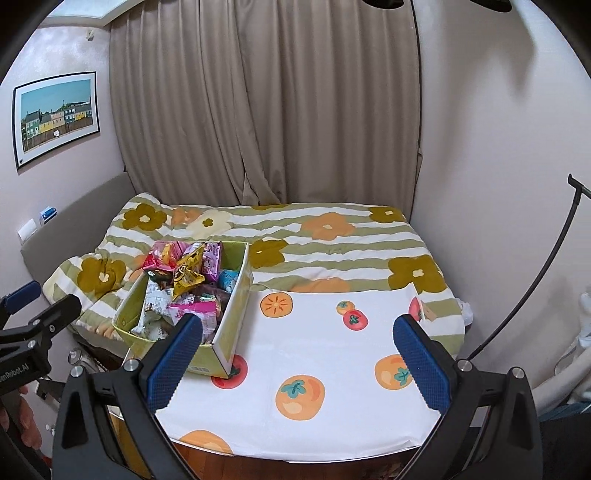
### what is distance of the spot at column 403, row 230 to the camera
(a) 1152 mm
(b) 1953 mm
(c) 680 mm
a

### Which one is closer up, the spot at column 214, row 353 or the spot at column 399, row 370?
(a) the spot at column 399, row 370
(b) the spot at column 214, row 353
b

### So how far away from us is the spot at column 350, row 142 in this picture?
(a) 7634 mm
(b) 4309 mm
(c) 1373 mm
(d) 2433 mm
c

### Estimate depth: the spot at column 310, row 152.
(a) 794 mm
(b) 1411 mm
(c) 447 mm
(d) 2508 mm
b

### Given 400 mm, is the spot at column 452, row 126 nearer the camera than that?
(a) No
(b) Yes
a

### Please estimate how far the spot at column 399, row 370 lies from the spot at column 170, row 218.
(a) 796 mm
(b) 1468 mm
b

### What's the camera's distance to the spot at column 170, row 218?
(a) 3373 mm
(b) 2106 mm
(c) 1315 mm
c

